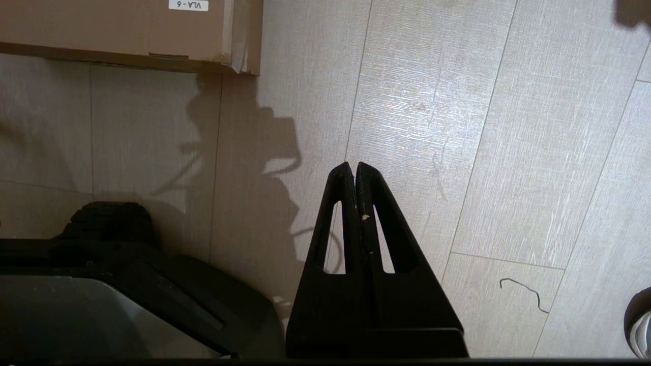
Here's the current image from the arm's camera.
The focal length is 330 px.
In camera coordinates, the surface at <171, 341> has a depth of 318 mm.
The surface at <458, 203> is at a depth of 518 mm.
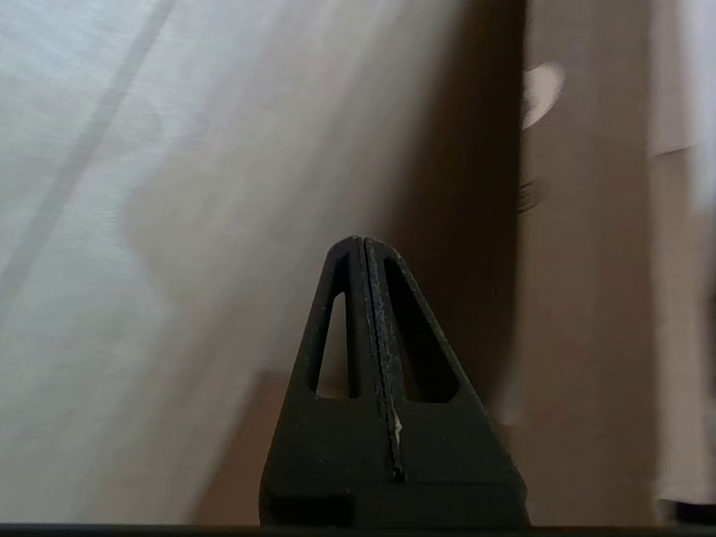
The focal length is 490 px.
In camera coordinates, the surface at <294, 276> has a depth of 238 mm.
The surface at <314, 127> is at a depth of 219 mm.
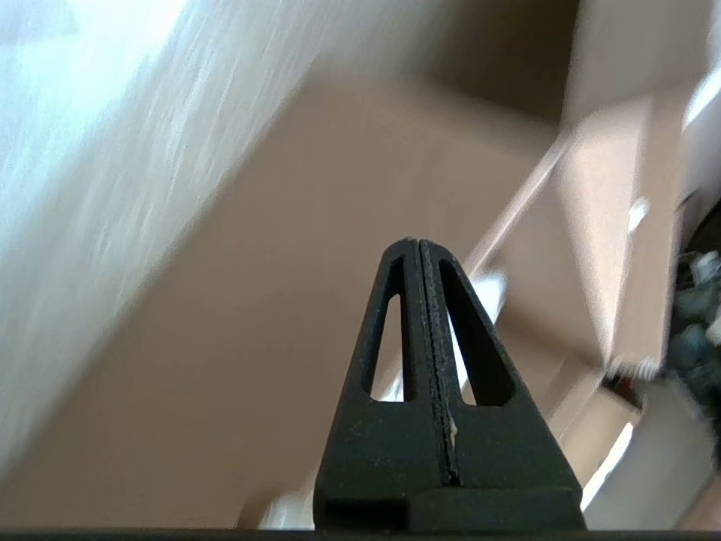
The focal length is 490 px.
In camera coordinates, the surface at <68, 313> has a depth of 208 mm.
The surface at <259, 251> is at a depth of 217 mm.
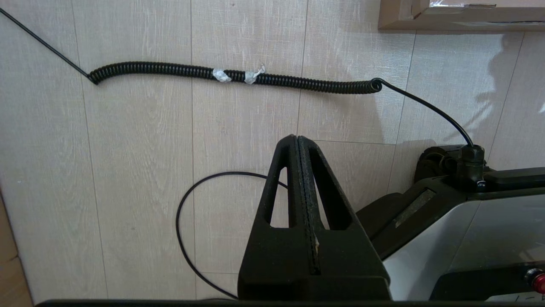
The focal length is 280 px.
In camera coordinates, the surface at <462, 204> has a depth of 344 mm.
The surface at <75, 35> is at a depth of 489 mm.
